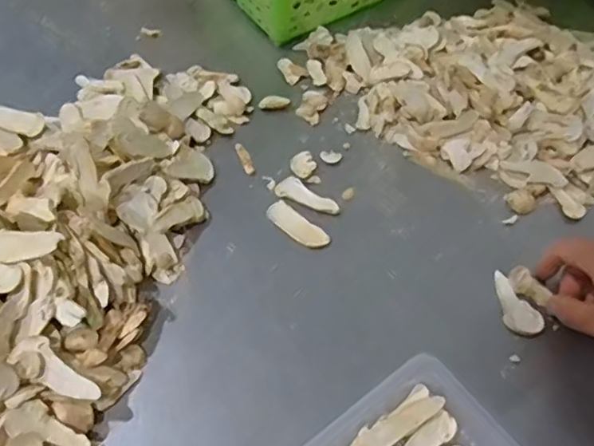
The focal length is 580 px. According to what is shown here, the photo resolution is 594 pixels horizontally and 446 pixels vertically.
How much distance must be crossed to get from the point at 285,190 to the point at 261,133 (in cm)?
7.5

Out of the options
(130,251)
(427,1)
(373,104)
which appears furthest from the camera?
(427,1)

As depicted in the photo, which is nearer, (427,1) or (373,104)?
(373,104)

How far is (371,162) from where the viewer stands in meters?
0.533

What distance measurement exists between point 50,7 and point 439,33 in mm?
434

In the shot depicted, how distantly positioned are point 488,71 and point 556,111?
0.248 feet

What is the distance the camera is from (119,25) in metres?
0.648

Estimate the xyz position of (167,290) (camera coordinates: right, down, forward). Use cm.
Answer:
(-10.3, 5.4, 45.5)

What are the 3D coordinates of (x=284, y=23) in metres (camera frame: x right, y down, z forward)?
(-0.013, -0.210, 0.607)

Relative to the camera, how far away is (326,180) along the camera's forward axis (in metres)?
0.524

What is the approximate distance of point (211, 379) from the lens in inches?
16.57

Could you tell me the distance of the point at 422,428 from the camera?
1.292 feet

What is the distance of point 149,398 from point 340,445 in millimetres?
138

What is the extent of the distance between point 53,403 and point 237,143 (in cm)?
27.6

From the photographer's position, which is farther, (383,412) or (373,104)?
(373,104)

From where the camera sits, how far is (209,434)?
40.0cm

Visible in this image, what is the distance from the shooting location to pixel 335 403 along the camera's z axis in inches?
16.45

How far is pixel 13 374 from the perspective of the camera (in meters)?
0.369

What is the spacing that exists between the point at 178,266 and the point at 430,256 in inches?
8.21

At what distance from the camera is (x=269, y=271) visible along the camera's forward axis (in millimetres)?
467

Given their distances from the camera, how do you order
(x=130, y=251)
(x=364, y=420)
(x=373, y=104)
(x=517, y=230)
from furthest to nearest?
(x=373, y=104)
(x=517, y=230)
(x=130, y=251)
(x=364, y=420)

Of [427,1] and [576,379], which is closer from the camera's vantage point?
[576,379]

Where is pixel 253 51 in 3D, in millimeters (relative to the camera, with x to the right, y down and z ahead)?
(-47, -185, 623)
